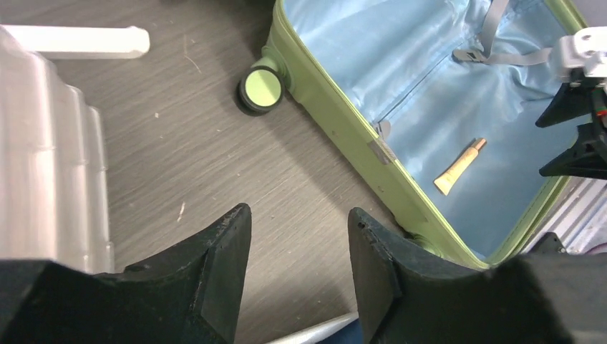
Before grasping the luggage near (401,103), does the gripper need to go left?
nope

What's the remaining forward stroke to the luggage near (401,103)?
around 31.5 cm

